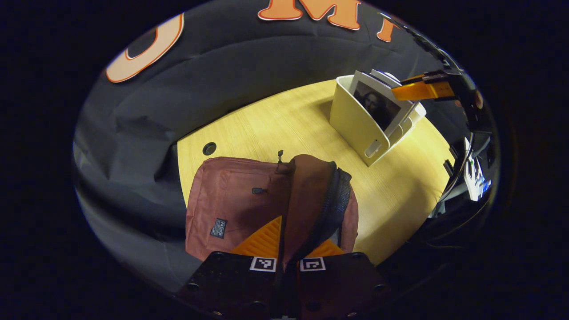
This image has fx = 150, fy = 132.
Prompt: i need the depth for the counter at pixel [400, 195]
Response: Roughly 0.336 m.

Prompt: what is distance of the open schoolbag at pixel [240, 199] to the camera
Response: Approximately 0.292 m.

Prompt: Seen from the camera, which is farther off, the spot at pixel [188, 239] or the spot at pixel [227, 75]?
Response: The spot at pixel [227, 75], I'd say.

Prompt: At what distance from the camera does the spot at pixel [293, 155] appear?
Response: Estimated at 0.424 m.

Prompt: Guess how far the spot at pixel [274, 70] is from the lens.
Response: Its depth is about 0.380 m.

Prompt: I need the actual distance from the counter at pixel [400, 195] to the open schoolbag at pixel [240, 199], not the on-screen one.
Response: About 0.478 m, straight-line.

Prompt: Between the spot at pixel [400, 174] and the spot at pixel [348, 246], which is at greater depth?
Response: The more distant is the spot at pixel [400, 174].

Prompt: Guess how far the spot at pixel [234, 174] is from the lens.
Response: 0.312 m or so.

